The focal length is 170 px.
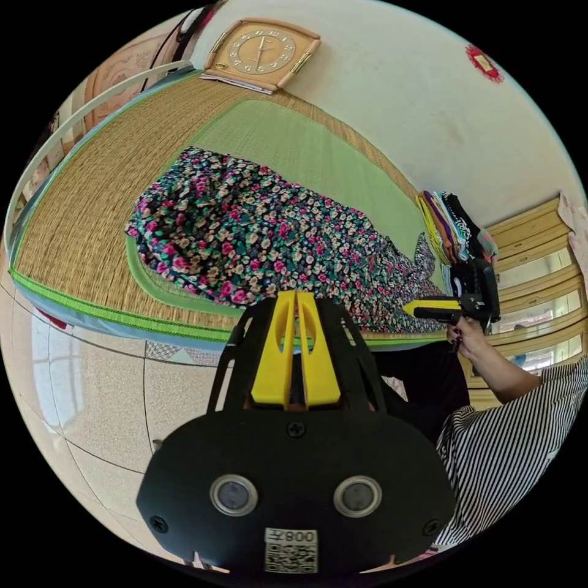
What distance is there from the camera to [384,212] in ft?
1.761

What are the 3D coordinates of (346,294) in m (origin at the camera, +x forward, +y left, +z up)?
(0.327, -0.095, 0.009)

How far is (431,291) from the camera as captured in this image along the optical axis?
613 millimetres

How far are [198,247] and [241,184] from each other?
0.142 metres

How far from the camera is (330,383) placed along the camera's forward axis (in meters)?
0.067

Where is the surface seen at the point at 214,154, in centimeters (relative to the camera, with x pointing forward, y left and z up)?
(21.9, 14.9, 25.9)

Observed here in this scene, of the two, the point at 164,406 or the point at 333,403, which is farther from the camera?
the point at 164,406

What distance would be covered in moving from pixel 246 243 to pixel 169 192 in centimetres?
14.5

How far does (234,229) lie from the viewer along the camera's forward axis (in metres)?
0.238

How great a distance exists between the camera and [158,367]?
585mm

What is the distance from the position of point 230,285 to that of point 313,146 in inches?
20.60

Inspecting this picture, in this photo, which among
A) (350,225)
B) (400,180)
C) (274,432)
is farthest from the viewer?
(400,180)

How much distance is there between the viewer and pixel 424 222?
0.840 m

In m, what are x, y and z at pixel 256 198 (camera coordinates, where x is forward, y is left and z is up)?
(0.270, 0.073, 0.178)

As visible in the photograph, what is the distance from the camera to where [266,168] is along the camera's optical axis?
0.279 meters

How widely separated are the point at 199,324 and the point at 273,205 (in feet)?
0.765

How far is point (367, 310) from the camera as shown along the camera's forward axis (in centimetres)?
34.9

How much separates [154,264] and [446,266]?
1.277 m

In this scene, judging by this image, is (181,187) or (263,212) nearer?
(181,187)

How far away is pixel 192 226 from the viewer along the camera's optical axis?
8.08 inches

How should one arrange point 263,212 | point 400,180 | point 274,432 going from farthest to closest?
point 400,180
point 263,212
point 274,432

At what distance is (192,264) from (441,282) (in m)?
1.106

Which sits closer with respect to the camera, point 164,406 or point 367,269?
point 367,269
